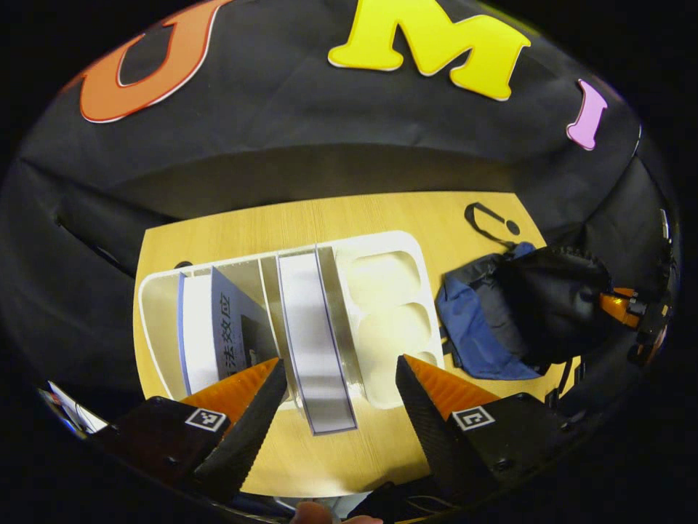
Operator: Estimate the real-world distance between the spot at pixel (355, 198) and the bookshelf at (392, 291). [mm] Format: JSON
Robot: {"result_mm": 341}
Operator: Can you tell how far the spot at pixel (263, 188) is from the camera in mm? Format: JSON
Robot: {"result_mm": 414}
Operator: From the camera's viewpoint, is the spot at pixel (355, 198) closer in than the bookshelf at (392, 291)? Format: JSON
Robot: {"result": false}
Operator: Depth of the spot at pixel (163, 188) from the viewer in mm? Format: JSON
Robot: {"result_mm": 309}
